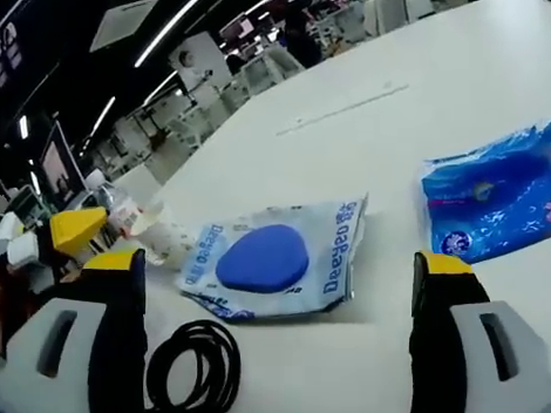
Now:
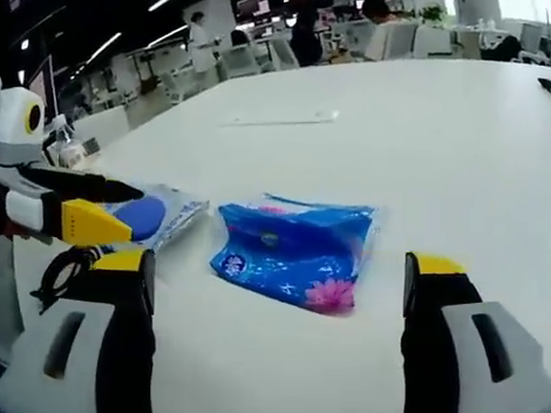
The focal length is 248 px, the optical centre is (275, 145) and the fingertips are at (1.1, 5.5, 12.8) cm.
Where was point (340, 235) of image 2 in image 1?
[542, 150]
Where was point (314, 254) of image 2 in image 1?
[526, 183]
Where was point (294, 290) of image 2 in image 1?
[538, 223]
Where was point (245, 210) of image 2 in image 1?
[452, 170]
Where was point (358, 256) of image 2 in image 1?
out of view
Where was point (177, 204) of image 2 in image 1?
[317, 220]
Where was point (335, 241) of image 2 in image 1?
[540, 158]
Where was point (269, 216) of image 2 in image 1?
[478, 164]
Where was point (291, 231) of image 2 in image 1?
[502, 170]
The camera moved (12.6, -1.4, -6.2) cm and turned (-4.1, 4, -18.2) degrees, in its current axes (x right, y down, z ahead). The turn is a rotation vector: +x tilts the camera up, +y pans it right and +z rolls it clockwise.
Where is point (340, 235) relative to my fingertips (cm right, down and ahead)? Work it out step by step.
In image 1: (542, 150)
Lens distortion: too large to triangulate
Depth ≈ 17.3 cm
Right of the camera ≈ 4.9 cm
Down from the camera ≈ 6.7 cm
From the fingertips = (right, down, depth) - fingertips = (4.9, 6.7, 17.3) - (1.1, 5.5, 12.8) = (3.8, 1.2, 4.5) cm
Between the fingers? no
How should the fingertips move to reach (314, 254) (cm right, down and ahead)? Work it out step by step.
In image 1: (526, 183)
Lens distortion: too large to triangulate
Depth ≈ 18.2 cm
Right of the camera ≈ 3.1 cm
Down from the camera ≈ 8.6 cm
From the fingertips = (right, down, depth) - fingertips = (3.1, 8.6, 18.2) - (1.1, 5.5, 12.8) = (2.0, 3.1, 5.4) cm
Between the fingers? no
